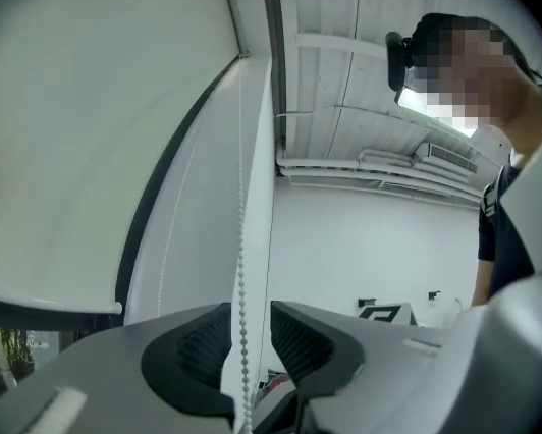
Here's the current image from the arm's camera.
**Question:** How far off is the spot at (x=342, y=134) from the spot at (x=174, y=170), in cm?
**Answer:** 199.9 cm.

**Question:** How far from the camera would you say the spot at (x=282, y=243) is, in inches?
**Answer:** 69.4 in.

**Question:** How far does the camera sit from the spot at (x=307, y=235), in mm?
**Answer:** 1823 mm.

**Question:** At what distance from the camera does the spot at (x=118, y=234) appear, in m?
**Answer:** 0.209 m.

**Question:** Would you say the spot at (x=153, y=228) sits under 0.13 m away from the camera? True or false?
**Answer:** False.

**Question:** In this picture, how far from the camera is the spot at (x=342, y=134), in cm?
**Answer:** 172.7 cm.

